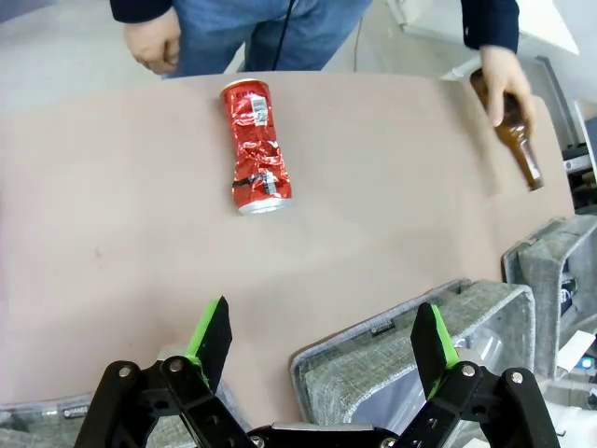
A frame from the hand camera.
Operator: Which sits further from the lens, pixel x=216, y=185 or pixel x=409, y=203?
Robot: pixel x=409, y=203
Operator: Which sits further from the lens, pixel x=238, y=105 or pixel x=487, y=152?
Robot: pixel x=487, y=152
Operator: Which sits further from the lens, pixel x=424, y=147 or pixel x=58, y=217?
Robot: pixel x=424, y=147
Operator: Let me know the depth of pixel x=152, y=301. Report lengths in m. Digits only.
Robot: 0.303
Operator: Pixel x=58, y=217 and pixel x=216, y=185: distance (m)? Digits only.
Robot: 0.165
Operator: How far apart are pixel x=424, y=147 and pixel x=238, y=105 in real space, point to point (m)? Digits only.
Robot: 0.307
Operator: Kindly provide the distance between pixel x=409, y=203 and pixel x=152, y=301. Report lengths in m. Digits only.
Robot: 0.355
